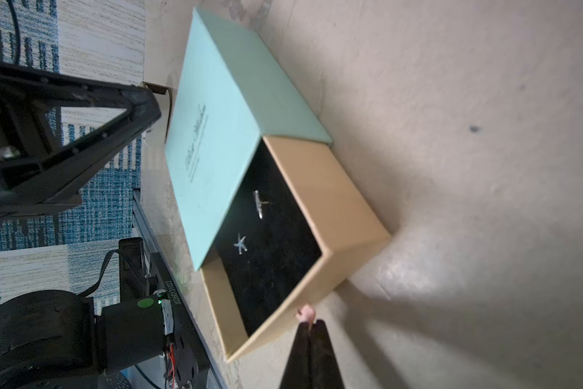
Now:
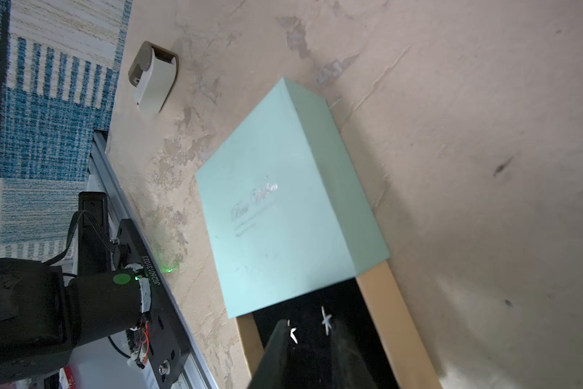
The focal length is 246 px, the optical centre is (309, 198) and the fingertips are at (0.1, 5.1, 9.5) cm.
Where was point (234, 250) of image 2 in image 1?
[191, 198]
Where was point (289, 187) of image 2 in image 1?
[213, 100]
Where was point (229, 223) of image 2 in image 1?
[185, 174]
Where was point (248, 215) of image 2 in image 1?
[194, 153]
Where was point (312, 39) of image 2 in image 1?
out of view
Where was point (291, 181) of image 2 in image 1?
[213, 94]
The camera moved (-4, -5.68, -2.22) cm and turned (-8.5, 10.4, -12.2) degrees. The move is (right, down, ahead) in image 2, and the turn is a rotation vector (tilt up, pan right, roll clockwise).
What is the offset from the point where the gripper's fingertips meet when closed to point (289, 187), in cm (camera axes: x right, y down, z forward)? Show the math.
In image 1: (213, 100)
Lens distortion: small
Without the rotation = (213, 100) rotated by (8.5, -10.4, 12.2) degrees = (178, 16)
Parallax in y = 16 − 187 = -171 px
Pixels from centre = 16 − 198 = -182 px
Depth = (focal length × move down − pixels from centre × move ahead) / parallax = (246 × (-5.68) − (-182) × (-2.22)) / (-171) = (-1397.28 − 404.04) / (-171) = -1801.32 / (-171) = 10.5 cm
Right of the camera = (x − centre x) × depth / focal length = (289 − 309) × 10.5 / 246 = -0.9 cm
Down from the camera = (y − centre y) × depth / focal length = (187 − 198) × 10.5 / 246 = -0.5 cm
From the fingertips = (right, down, depth) − fingertips = (-0.9, -0.5, 10.5) − (0.1, 5.1, 9.5) = (-1.0, -5.6, 1.0) cm
If I closed now, would that point be between the fingertips? no
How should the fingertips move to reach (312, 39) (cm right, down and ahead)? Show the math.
In image 1: out of view, so can't triangulate
Estimated depth ≈ 15.1 cm
Right of the camera ≈ 0.2 cm
Down from the camera ≈ -9.1 cm
From the fingertips = (right, down, depth) − fingertips = (0.2, -9.1, 15.1) − (0.1, 5.1, 9.5) = (0.1, -14.2, 5.6) cm
If I closed now, would that point be between the fingertips? no
